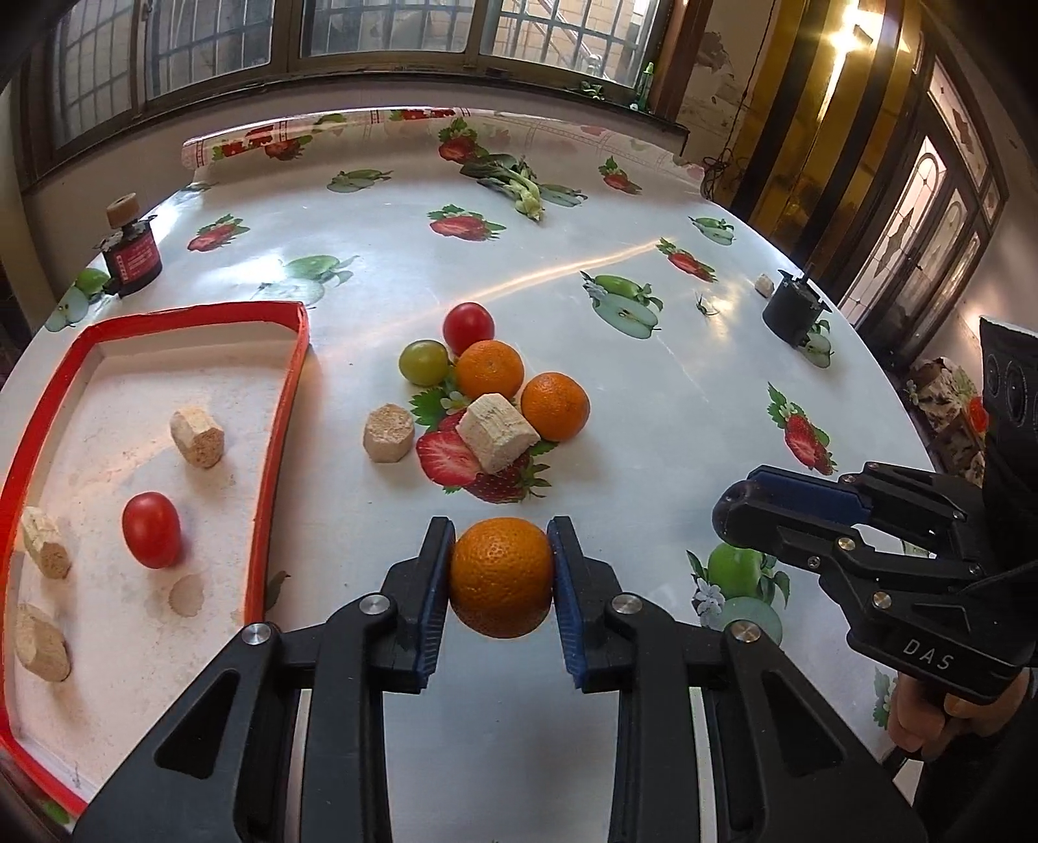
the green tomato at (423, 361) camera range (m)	0.211
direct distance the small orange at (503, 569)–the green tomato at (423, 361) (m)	0.140
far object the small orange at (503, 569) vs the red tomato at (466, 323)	red tomato
